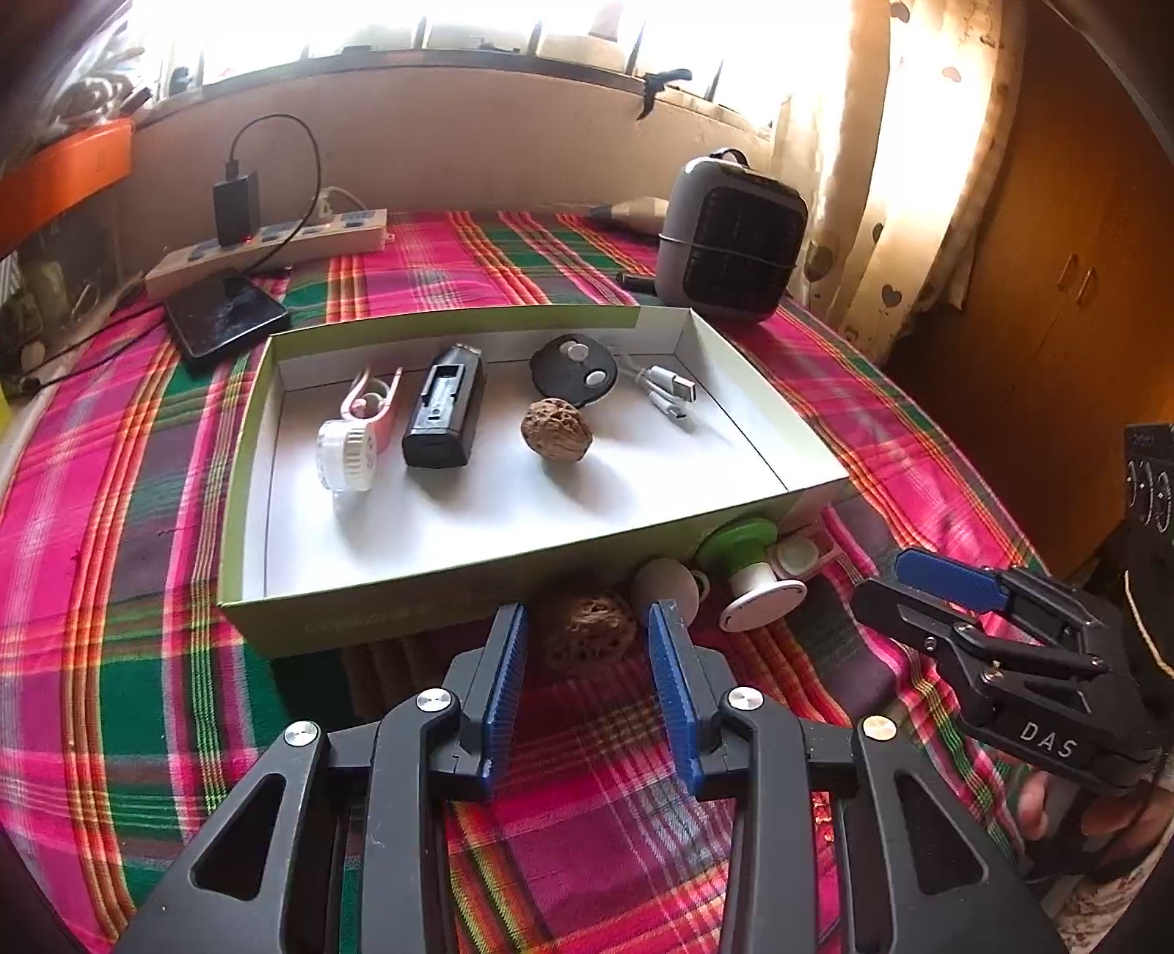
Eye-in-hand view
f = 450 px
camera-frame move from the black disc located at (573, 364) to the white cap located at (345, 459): 3.1 in left, 2.1 in down and 2.9 in back
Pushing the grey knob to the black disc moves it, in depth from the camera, farther
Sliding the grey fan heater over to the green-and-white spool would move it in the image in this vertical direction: down.
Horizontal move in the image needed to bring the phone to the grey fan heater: right.
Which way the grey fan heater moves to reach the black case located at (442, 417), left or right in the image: left.
